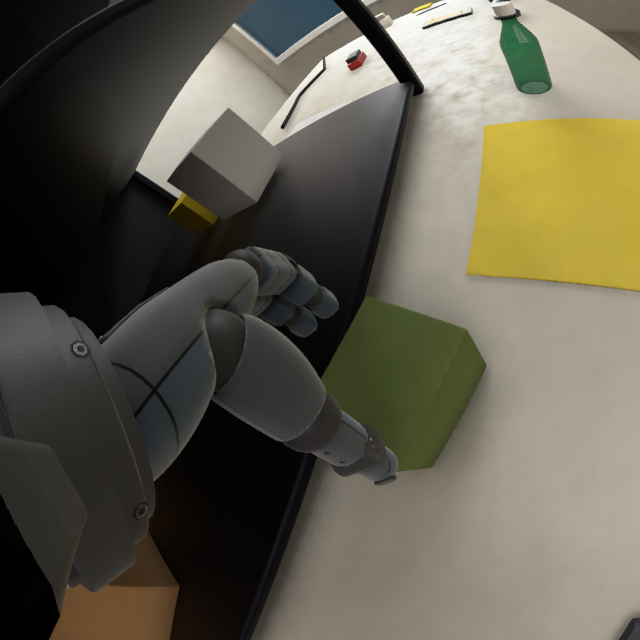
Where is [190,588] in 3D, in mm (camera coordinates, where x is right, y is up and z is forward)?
(-167, -346, 230)

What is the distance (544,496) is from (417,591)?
0.387 feet

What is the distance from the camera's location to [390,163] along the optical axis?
314 mm

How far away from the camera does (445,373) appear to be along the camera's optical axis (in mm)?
143

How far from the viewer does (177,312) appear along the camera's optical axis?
0.206 ft

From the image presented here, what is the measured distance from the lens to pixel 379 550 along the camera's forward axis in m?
0.179

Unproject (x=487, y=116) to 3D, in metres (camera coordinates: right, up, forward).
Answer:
(0.233, 0.283, 0.284)

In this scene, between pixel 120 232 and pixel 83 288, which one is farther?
pixel 120 232

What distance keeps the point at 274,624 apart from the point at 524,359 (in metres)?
0.362

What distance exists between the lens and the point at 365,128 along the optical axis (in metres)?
0.395

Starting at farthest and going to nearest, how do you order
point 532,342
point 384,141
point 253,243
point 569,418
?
point 253,243
point 384,141
point 532,342
point 569,418

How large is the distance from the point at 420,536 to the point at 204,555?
252 millimetres

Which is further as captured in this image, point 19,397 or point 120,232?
point 120,232

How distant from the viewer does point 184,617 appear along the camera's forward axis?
0.211 m

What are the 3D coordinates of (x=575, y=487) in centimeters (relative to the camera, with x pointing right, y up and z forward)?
(16.7, -10.9, 11.3)

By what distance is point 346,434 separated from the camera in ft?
0.305

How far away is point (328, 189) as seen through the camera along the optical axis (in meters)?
0.377

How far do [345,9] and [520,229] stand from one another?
0.458 metres

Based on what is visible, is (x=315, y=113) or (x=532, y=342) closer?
(x=532, y=342)

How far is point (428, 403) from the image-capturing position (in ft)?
0.467

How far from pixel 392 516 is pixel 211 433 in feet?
0.770

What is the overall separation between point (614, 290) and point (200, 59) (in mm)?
769

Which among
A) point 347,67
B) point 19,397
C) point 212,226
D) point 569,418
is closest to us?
point 19,397
